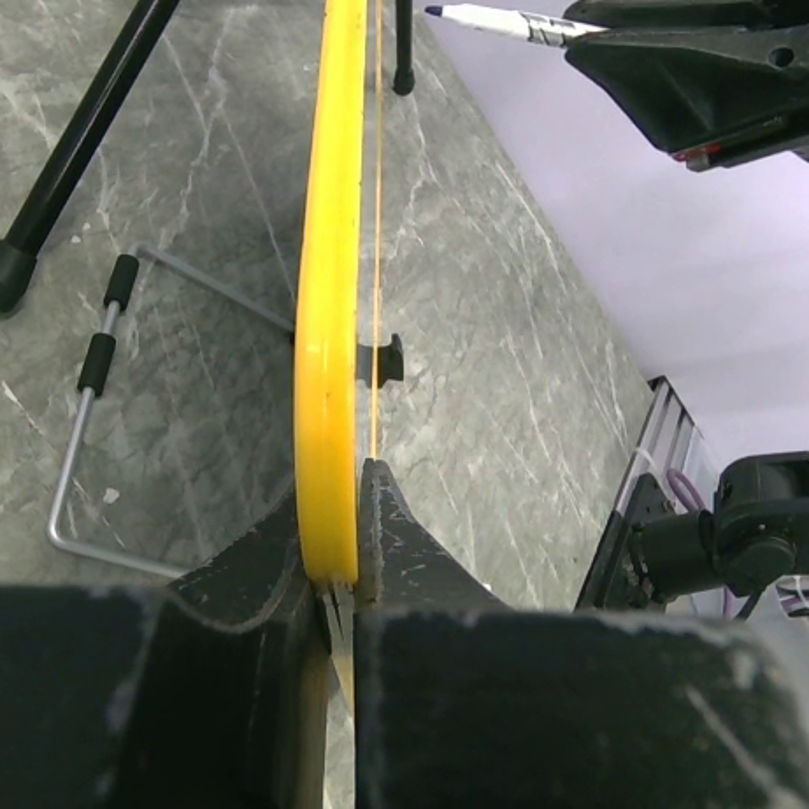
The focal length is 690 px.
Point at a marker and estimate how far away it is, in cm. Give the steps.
Location: (541, 28)
Endpoints: (427, 7), (577, 37)
Apparent size = √((577 − 427)² + (37 − 7)²) = 153 px
True size ≈ 6.1 cm
Distance from the camera = focal length × true size ÷ apparent size = 690 × 6.1 ÷ 153 = 27.5 cm
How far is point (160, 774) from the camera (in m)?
0.038
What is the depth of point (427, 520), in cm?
41.3
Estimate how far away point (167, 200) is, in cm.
36.4
